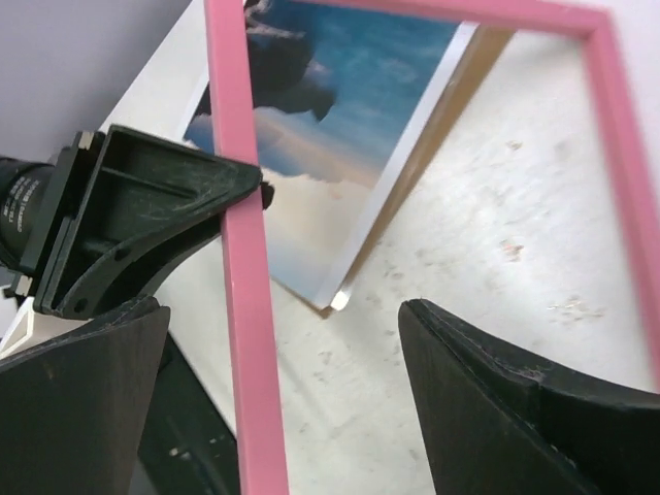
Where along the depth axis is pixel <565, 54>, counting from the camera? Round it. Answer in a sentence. Relative to the camera, pixel <565, 54> sits at a depth of 0.41 metres.
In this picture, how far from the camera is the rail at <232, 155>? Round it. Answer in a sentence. The distance from the camera to the rail at <232, 155> is 0.24 metres.
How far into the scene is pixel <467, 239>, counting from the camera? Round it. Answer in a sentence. The distance from the camera to pixel <467, 239> is 0.43 metres.
